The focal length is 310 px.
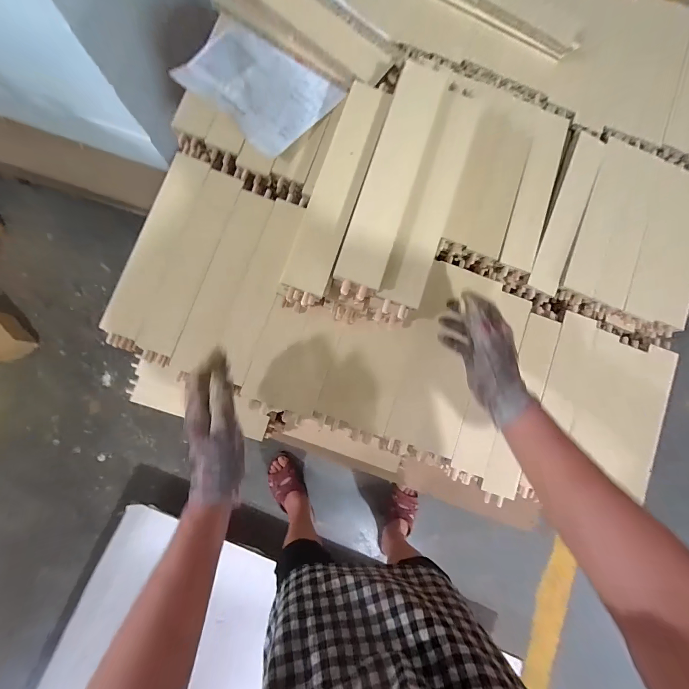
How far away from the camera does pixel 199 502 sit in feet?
1.013

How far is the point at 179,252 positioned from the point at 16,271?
0.914m

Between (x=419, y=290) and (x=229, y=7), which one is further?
(x=229, y=7)

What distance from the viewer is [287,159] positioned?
1.588 ft

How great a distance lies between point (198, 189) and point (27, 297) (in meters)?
0.902

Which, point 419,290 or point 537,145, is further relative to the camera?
point 537,145

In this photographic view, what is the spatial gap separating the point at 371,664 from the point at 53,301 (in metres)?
1.257

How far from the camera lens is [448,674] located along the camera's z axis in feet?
1.354

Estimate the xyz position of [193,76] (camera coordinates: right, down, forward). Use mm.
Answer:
(-228, -405, 472)

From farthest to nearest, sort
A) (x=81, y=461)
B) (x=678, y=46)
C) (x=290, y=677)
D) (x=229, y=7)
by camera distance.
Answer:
(x=81, y=461) → (x=678, y=46) → (x=229, y=7) → (x=290, y=677)

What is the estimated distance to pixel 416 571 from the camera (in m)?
0.593

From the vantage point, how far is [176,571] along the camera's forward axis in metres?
0.282

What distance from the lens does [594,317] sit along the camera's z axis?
20.80 inches

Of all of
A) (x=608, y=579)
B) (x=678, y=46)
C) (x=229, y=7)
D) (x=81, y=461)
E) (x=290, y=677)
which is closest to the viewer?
(x=608, y=579)

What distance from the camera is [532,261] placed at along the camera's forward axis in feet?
1.672

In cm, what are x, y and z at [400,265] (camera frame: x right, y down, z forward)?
(6.7, -9.5, 37.7)

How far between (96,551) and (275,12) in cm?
133.0

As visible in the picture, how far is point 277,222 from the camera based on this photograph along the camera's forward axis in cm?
46.7

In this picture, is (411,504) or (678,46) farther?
(411,504)

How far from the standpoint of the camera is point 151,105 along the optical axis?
70.5cm

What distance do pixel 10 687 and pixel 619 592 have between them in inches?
64.54

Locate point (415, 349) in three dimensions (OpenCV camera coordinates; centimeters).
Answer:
(10.9, 0.8, 48.2)

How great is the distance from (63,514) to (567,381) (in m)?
1.433
